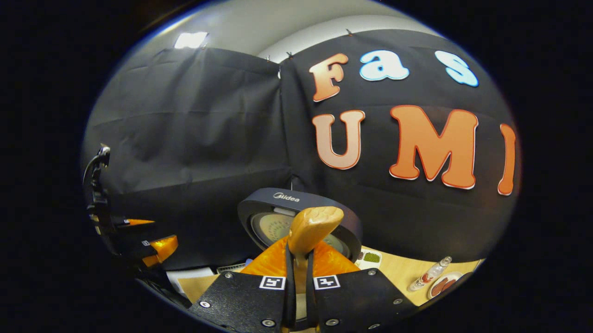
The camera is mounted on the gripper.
The distance between the lens and the spot at (296, 97) is 97 centimetres.
The spot at (214, 188) has a depth from the camera of 71 centimetres.
The real-world distance between the spot at (229, 163) and the spot at (296, 97) is approximately 70 centimetres.
